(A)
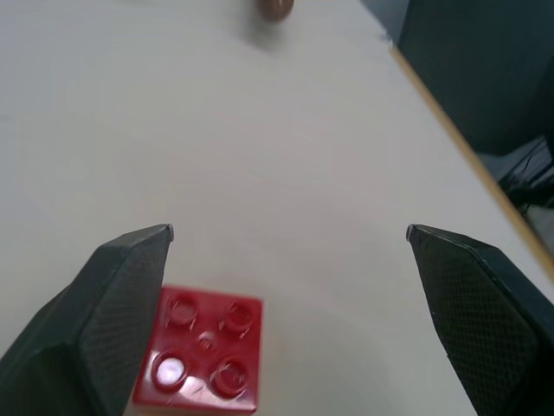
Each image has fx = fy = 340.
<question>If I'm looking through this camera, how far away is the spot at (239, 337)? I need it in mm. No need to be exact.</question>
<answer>around 100 mm</answer>
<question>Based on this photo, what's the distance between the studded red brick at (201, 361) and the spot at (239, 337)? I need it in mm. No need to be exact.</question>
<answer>around 13 mm</answer>
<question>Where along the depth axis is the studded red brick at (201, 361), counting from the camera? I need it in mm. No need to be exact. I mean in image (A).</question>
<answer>around 93 mm</answer>
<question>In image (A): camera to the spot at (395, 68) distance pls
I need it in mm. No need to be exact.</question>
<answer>around 319 mm</answer>
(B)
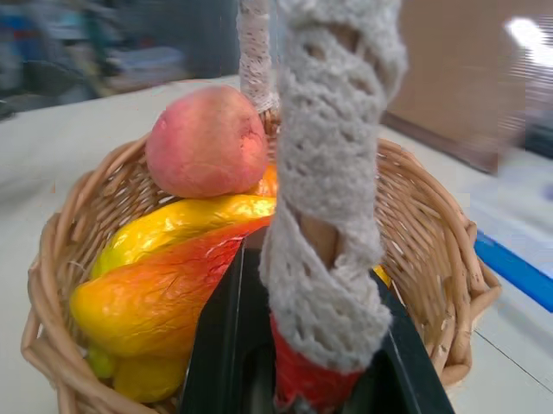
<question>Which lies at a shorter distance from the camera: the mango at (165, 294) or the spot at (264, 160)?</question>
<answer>the mango at (165, 294)</answer>
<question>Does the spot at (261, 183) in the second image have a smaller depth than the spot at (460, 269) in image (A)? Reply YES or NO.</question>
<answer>NO</answer>
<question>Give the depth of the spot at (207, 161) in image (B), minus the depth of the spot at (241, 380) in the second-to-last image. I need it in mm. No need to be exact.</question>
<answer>76 mm</answer>
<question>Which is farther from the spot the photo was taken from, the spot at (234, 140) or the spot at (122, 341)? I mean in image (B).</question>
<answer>the spot at (234, 140)</answer>
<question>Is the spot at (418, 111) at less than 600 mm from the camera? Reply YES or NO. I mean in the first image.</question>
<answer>YES</answer>
